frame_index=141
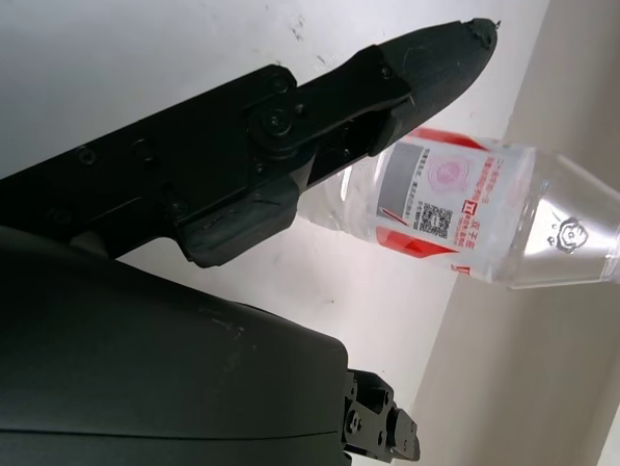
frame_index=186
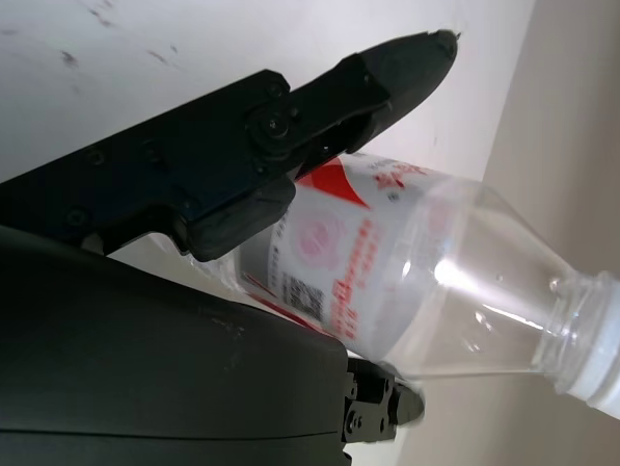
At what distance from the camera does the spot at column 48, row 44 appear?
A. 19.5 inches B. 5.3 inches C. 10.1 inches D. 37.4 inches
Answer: B.
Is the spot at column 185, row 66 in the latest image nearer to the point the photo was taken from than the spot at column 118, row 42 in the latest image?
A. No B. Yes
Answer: A.
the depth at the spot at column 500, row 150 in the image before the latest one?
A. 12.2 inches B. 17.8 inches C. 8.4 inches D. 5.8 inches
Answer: D.
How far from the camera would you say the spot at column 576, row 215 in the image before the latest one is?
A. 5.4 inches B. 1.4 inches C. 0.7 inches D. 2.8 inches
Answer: A.
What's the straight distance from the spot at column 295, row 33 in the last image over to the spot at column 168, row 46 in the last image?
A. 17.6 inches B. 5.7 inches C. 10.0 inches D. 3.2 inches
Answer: D.
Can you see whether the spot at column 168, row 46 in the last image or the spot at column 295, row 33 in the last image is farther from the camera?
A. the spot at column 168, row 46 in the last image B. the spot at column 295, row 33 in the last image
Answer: B.
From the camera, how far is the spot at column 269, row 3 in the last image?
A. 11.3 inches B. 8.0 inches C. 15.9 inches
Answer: B.
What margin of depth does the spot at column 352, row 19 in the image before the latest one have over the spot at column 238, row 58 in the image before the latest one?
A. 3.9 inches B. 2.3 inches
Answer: B.
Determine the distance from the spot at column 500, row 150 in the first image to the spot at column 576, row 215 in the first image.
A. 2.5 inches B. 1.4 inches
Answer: B.
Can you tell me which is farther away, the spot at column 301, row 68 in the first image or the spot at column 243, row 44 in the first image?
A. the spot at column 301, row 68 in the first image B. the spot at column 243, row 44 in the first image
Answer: A.
